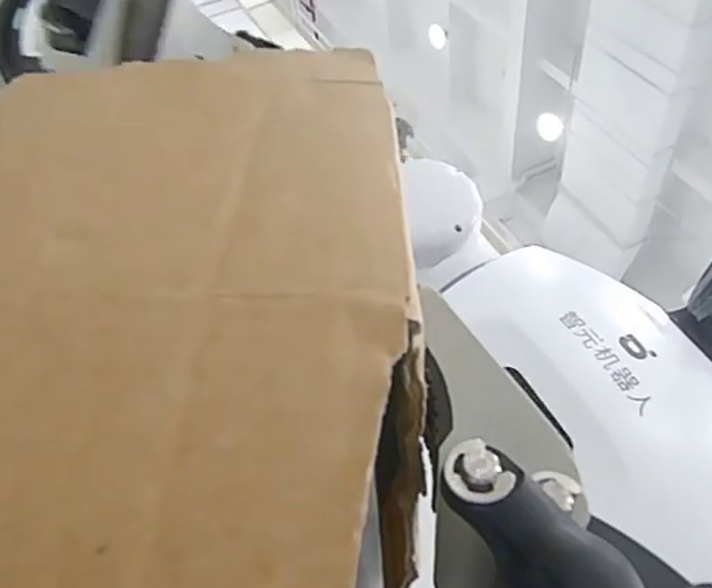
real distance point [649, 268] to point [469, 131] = 2.3m.
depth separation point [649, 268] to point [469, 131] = 1.2m.
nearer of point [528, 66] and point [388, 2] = Point [528, 66].
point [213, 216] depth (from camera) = 0.1m.
